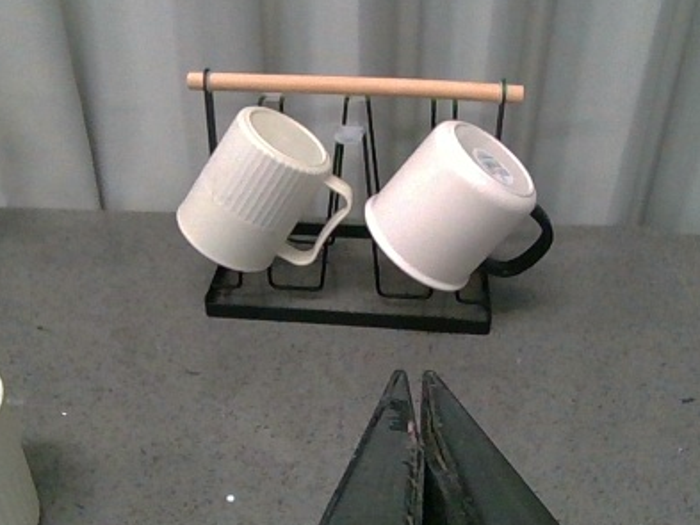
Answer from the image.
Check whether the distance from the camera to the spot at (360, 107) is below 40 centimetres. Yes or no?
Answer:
No.
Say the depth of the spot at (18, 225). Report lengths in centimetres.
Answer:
About 68.8 centimetres.
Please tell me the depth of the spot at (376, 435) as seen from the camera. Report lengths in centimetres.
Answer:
About 8.4 centimetres.
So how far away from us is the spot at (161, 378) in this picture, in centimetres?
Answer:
About 51.0 centimetres.
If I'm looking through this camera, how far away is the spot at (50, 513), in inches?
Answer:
About 16.3 inches.
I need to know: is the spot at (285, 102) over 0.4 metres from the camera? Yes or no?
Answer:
Yes.
